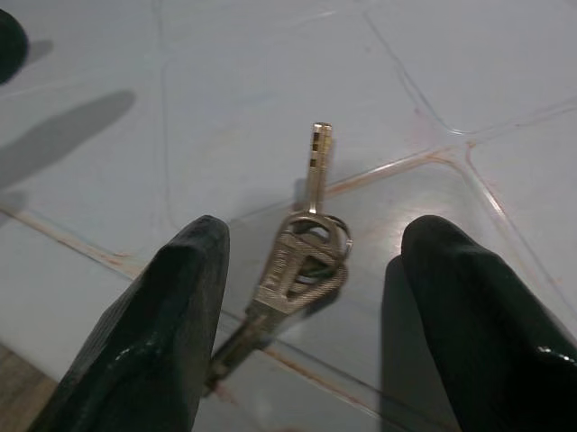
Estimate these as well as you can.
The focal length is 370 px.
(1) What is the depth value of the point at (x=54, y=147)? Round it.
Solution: 15cm
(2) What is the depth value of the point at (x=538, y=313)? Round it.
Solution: 6cm
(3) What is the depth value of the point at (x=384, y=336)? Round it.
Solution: 10cm
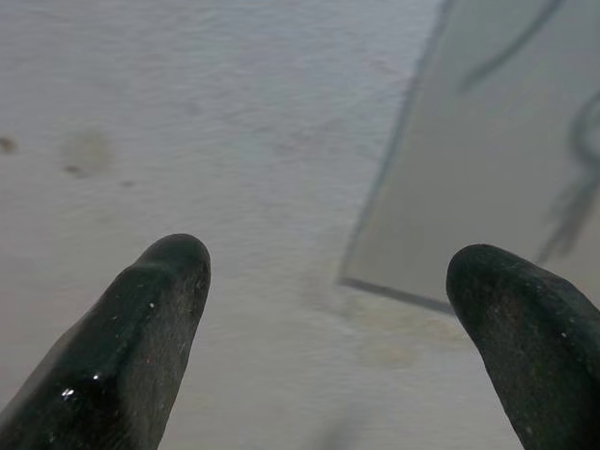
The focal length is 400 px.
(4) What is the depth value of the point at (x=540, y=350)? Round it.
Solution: 7cm
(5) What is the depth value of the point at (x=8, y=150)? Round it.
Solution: 20cm
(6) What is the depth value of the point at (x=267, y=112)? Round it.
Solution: 19cm
